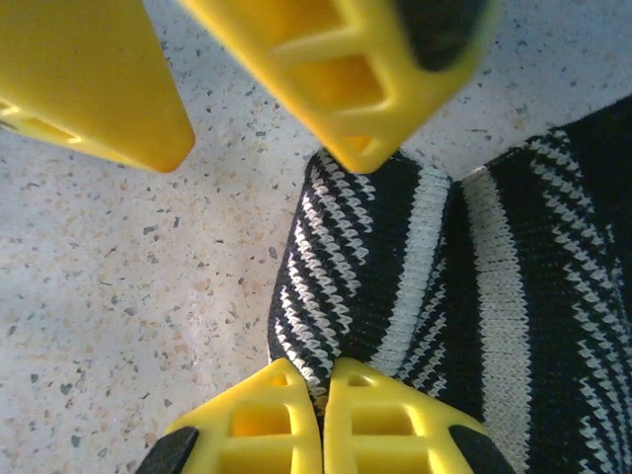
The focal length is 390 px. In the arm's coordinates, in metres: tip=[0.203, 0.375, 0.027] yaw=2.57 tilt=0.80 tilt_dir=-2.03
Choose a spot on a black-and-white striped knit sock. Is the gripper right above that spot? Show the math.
Black-and-white striped knit sock: at (481, 288)
Where the gripper would land: (332, 383)
Offset right in the picture ≈ 0.042 m
Offset up in the picture ≈ 0.023 m
Picture right, in the arm's axes = (cos(yaw), sin(yaw)) = (cos(2.57), sin(2.57)) = (-0.841, 0.541)
Picture up, in the arm's axes = (-sin(yaw), cos(yaw)) = (-0.541, -0.841)
Move = offset right × picture right + offset up × picture up = 0.042 × (-0.841, 0.541) + 0.023 × (-0.541, -0.841) = (-0.048, 0.003) m
New position = tip + move = (0.203, 0.375) + (-0.048, 0.003) = (0.155, 0.378) m
Distance to move = √((-0.048)² + 0.003²) = 0.048 m
Lined up (within 0.02 m)? 0.048 ≥ 0.02, so no
